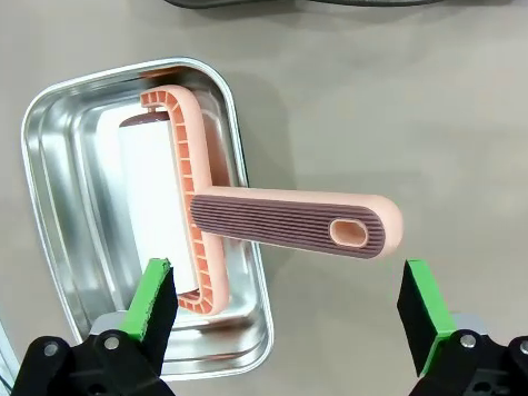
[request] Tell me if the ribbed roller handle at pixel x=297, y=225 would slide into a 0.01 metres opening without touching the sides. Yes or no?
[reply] No
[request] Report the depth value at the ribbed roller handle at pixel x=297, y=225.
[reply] Approximately 16.2 centimetres.
